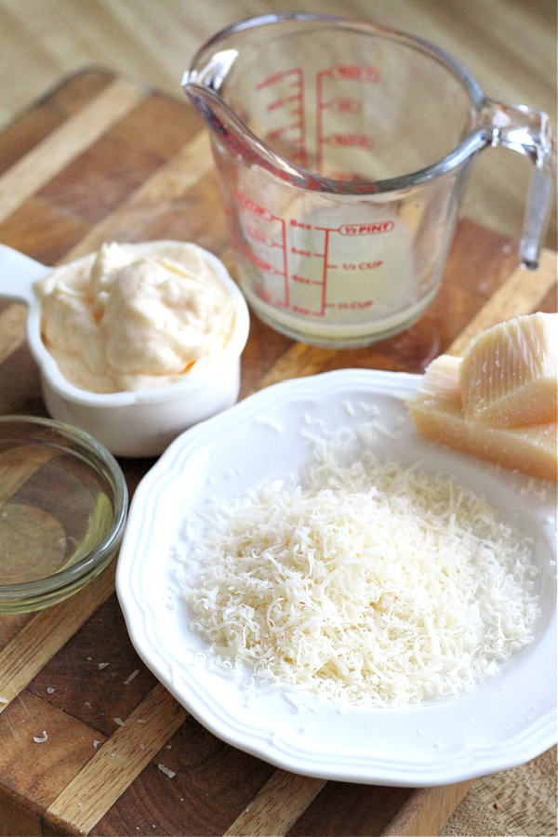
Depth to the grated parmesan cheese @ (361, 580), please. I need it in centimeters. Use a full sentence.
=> The camera's distance to the grated parmesan cheese @ (361, 580) comes out to 50.5 cm.
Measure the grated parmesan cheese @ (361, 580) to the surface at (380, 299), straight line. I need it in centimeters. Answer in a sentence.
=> From the grated parmesan cheese @ (361, 580) to the surface at (380, 299) it is 15.2 cm.
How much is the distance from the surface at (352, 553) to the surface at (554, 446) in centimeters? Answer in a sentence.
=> A straight line from the surface at (352, 553) to the surface at (554, 446) would be 9.6 cm long.
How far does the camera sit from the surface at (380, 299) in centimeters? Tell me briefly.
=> The depth of the surface at (380, 299) is 60.5 cm.
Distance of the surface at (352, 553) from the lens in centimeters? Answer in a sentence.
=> Looking through the camera, the surface at (352, 553) is about 50.4 cm away.
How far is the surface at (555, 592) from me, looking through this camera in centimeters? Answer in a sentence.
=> Judging by eye, the surface at (555, 592) is 52.3 cm from the camera.
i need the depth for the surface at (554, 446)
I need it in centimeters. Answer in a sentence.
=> The camera sees the surface at (554, 446) at a depth of 53.6 cm.
